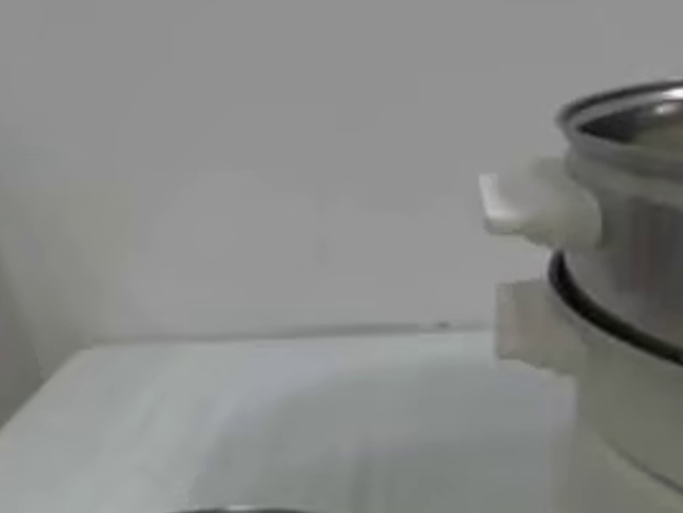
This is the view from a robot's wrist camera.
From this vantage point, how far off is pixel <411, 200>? 27 in
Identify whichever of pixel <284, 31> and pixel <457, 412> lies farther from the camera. pixel <284, 31>
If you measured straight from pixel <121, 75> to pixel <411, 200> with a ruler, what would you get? 10 in
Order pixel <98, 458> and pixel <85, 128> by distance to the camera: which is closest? pixel <98, 458>
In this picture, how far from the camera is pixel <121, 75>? 27 in
